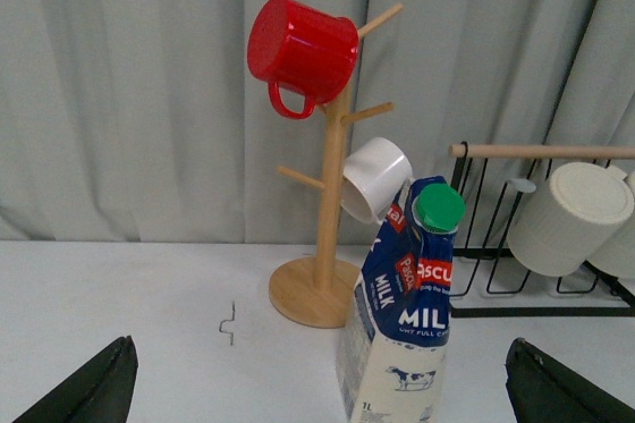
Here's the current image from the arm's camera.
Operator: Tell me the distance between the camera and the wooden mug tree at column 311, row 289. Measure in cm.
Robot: 52
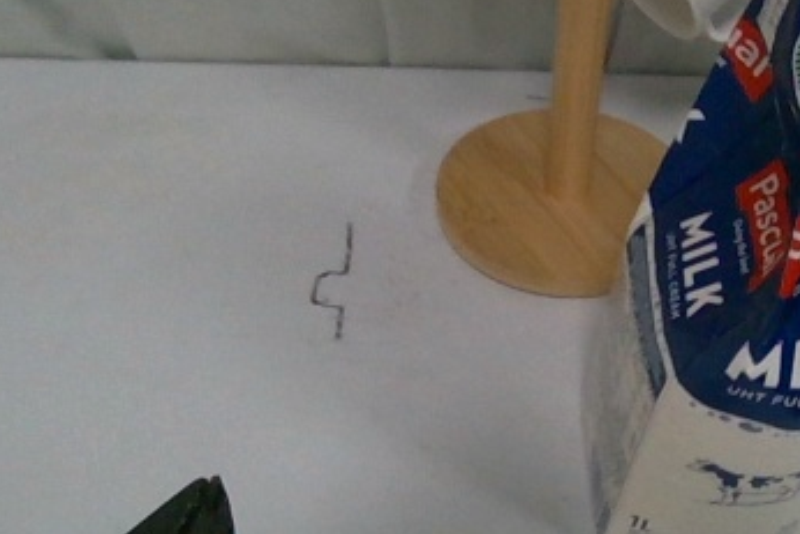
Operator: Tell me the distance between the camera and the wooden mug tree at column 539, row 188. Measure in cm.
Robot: 44
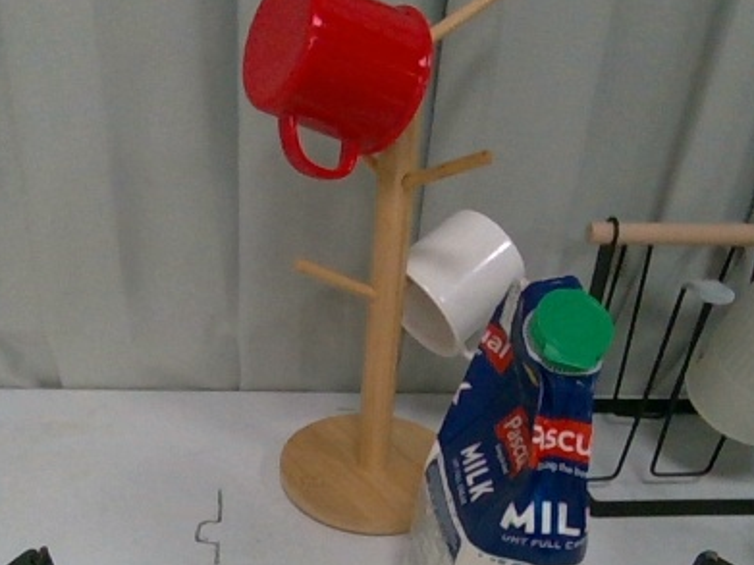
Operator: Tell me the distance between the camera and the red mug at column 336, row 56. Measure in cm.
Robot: 34
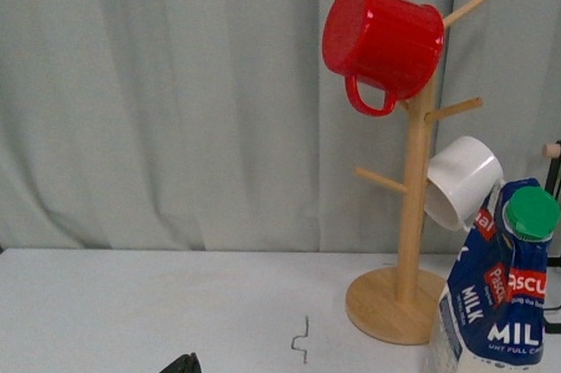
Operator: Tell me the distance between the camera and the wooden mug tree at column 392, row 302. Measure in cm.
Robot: 52
